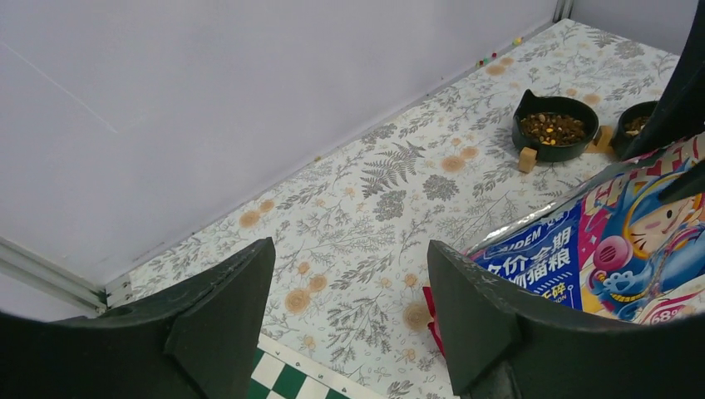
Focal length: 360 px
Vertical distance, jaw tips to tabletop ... 0.369 meters.
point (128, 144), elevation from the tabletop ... 0.210 meters.
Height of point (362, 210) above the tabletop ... 0.000 meters.
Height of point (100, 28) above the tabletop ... 0.354 meters.
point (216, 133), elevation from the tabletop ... 0.154 meters.
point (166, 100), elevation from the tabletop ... 0.241 meters.
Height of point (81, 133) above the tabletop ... 0.255 meters.
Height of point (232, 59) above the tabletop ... 0.250 meters.
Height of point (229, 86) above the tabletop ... 0.214 meters.
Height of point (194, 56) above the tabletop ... 0.278 meters.
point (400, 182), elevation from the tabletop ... 0.000 meters.
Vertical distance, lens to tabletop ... 0.495 meters.
